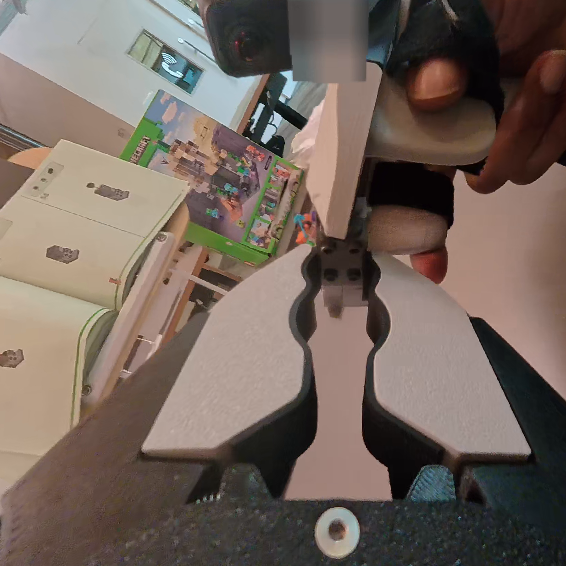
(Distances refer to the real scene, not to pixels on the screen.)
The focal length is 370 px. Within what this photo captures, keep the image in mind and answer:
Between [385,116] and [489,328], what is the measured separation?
7.0 cm

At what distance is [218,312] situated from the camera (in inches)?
3.85

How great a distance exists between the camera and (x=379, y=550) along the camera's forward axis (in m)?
0.046

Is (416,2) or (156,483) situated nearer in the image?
(156,483)

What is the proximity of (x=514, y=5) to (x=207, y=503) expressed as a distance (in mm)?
199

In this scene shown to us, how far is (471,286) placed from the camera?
0.228m

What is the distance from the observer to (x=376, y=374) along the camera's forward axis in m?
0.075

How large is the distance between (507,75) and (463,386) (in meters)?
0.161

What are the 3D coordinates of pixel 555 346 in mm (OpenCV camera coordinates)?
(137, 32, 165)

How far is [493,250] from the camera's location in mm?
223

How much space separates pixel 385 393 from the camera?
7.1 cm

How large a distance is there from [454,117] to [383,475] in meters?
0.219

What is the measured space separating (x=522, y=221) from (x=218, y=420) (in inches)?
8.83

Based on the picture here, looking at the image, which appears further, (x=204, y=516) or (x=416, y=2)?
(x=416, y=2)

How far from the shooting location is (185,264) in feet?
6.801

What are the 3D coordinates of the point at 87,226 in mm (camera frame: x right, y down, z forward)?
(-227, -69, 492)

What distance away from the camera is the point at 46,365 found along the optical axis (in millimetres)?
428

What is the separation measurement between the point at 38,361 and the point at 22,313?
5.7cm

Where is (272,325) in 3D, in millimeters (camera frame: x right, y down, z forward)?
(-1, 10, 91)

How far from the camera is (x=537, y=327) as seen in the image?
17.6 cm
